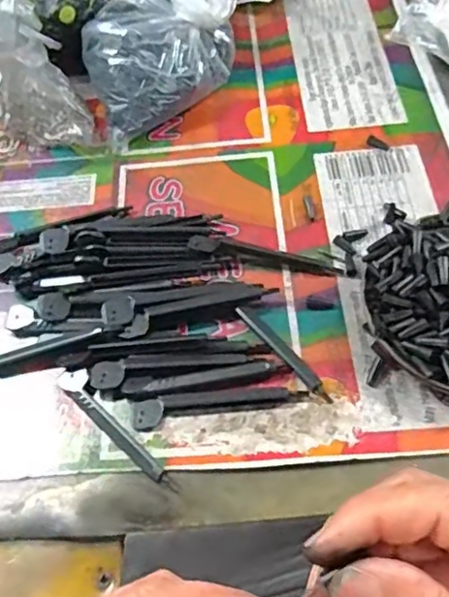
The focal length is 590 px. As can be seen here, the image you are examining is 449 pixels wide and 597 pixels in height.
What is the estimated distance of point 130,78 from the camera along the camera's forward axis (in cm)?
42.5

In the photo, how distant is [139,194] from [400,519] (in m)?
0.291

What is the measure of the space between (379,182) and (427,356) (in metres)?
0.146

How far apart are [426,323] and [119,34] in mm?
299

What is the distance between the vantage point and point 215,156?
42.3cm

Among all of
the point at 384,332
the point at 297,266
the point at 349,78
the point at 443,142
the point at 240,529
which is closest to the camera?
the point at 240,529

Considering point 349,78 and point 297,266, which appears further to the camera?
point 349,78

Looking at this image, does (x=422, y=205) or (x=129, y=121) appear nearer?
(x=422, y=205)

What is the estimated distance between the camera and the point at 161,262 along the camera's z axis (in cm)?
35.6

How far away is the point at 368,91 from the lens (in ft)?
1.485

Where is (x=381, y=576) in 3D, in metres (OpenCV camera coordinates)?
(0.045, 0.079, 0.167)

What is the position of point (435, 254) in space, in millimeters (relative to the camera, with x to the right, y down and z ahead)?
(113, -24, 319)

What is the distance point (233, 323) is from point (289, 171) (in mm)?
129

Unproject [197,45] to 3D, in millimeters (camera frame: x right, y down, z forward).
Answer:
(-20, -188, 440)

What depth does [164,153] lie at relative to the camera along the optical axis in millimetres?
431

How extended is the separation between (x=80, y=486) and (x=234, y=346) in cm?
10.8

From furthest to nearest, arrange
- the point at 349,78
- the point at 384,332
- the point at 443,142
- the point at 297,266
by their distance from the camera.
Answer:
the point at 349,78, the point at 443,142, the point at 297,266, the point at 384,332

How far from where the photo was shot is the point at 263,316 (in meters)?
0.341

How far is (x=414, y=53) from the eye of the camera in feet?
1.543

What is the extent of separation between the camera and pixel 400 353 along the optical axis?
0.307 metres

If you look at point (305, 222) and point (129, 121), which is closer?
point (305, 222)

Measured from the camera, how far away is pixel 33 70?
0.414 m

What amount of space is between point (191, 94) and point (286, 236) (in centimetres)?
14.2
